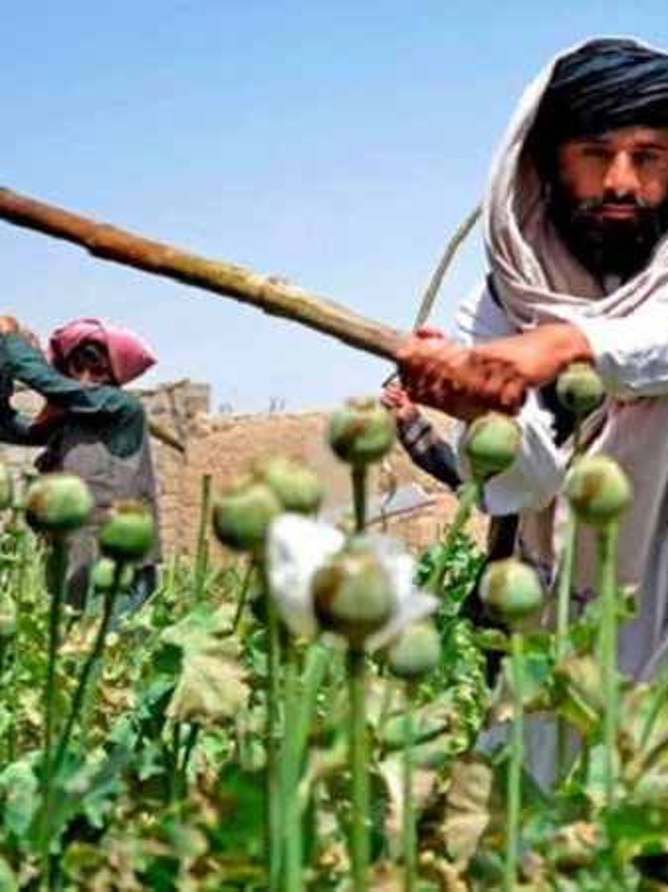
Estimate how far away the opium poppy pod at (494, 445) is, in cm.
106.1
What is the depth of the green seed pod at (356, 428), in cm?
86.1
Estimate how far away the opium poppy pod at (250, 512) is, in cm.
75.7
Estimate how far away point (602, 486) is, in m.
0.92
